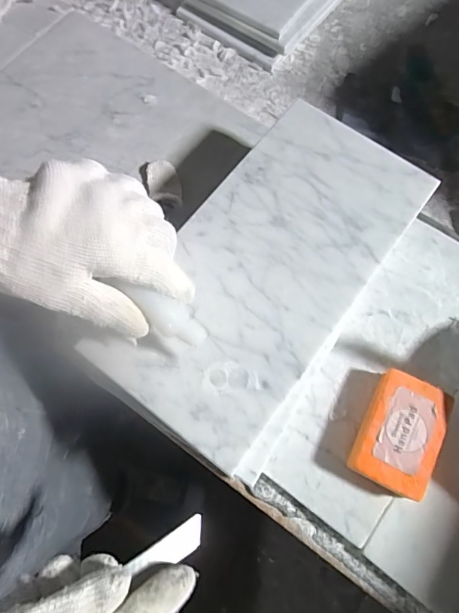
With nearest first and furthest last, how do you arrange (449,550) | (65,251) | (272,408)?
1. (65,251)
2. (272,408)
3. (449,550)

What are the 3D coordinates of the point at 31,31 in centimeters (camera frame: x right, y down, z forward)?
(-24.5, -34.1, 53.1)

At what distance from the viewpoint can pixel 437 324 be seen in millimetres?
419

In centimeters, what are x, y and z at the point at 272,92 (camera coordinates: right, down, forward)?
(5.1, -25.9, 51.8)

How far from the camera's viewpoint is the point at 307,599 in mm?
1048

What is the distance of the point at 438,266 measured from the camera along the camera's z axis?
17.21 inches

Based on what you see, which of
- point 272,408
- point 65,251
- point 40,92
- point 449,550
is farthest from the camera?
point 40,92

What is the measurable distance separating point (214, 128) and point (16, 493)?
418 millimetres

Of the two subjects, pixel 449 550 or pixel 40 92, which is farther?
pixel 40 92

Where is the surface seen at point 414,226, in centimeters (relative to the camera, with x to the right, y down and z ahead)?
(19.5, -8.5, 45.2)

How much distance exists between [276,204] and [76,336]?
23.3 cm

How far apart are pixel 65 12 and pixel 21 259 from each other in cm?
47.8

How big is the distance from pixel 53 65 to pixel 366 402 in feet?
1.70

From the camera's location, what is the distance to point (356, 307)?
0.42 metres

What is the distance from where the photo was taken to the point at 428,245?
0.45 m

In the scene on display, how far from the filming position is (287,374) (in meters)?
0.32

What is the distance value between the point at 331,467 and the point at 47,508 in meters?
0.30

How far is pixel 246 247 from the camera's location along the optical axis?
35.6cm

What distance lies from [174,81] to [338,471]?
1.522ft

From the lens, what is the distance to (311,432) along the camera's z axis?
38.6 cm

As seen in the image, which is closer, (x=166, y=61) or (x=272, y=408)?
(x=272, y=408)

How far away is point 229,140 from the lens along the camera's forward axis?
48.5 centimetres

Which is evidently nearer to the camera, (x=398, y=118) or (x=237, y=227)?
(x=237, y=227)
